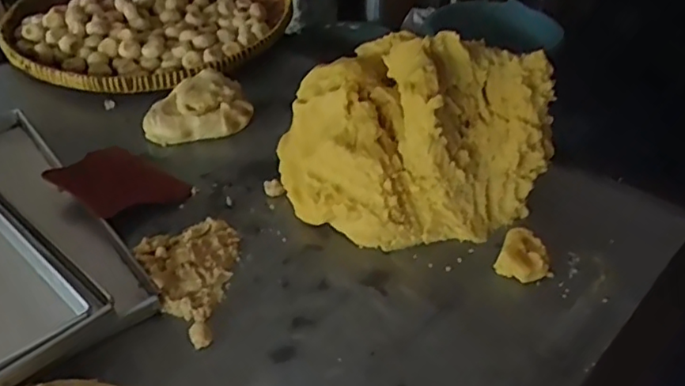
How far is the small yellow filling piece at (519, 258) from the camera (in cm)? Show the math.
Opposite edges: (493, 265), (549, 265)
Physical size: about 6.5 cm
Apparent size = 549 - 493 = 56 px
Focal length: about 620 px
Distance = focal length * physical size / apparent size = 620 * 6.5 / 56 = 72.0 cm
